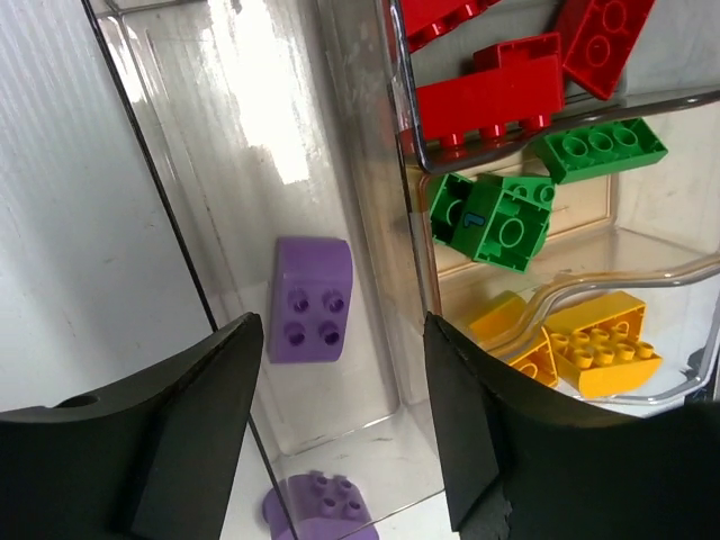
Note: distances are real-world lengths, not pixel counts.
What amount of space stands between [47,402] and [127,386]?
0.149 m

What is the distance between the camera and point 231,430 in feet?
0.384

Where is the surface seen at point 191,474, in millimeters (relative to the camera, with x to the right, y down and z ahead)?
(-35, 41, 90)

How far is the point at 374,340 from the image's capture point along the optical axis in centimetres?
23.9

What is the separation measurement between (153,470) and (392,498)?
0.246 meters

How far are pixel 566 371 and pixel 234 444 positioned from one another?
172mm

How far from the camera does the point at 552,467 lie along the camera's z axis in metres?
0.054

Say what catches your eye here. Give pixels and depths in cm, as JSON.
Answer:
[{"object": "purple lego", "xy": [309, 299], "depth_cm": 19.4}]

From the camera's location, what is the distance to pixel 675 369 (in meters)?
0.251

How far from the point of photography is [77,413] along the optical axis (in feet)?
0.213

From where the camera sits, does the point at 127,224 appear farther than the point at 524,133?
Yes

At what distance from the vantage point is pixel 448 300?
24.0cm

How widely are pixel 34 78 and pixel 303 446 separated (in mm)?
208

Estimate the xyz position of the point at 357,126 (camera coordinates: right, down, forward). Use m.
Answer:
(-0.001, -0.063, 0.186)

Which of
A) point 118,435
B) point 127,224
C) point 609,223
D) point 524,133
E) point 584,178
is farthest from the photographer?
point 609,223

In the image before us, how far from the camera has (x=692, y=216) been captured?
22.1 cm

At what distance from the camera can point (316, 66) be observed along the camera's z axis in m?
0.186
